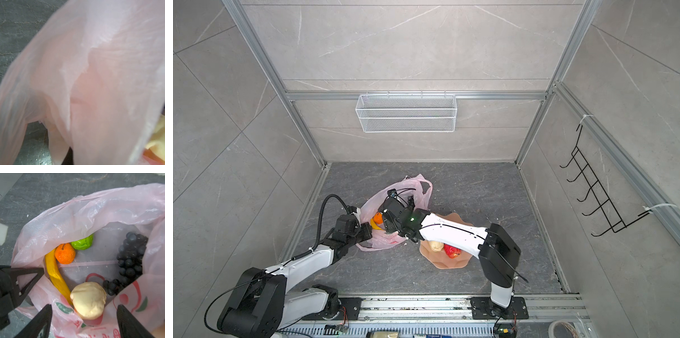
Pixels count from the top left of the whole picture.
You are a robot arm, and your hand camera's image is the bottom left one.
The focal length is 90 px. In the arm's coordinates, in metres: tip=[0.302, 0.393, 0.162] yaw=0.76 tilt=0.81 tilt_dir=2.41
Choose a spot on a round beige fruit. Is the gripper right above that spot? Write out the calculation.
Round beige fruit: at (88, 300)
Going straight down, the gripper lands at: (88, 300)
Error right in the image ≈ 0.001 m
Error up in the image ≈ 0.000 m
Image right, in the arm's axes = (cos(yaw), sin(yaw)) = (cos(0.76), sin(0.76)) = (0.725, 0.689)
Image up, in the arm's axes = (-sin(yaw), cos(yaw)) = (-0.689, 0.725)
Move = error right * image right + error up * image up = 0.001 * (0.725, 0.689) + 0.000 * (-0.689, 0.725) = (0.001, 0.001) m
Target = tip + move = (0.302, 0.393) + (0.001, 0.001) = (0.303, 0.394) m
Length of the move = sqrt(0.001^2 + 0.001^2) = 0.001 m
Lined up (within 0.02 m)? 0.001 < 0.02, so yes
